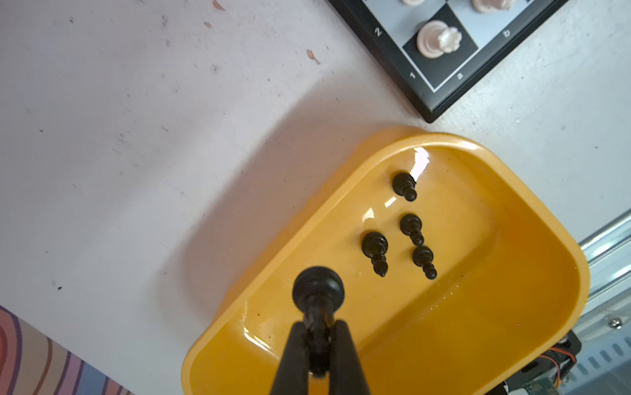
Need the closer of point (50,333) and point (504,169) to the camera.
point (504,169)
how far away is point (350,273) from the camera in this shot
about 10.2 in
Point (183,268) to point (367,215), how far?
about 6.0 in
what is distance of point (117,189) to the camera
about 9.2 in
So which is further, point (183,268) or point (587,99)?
point (183,268)
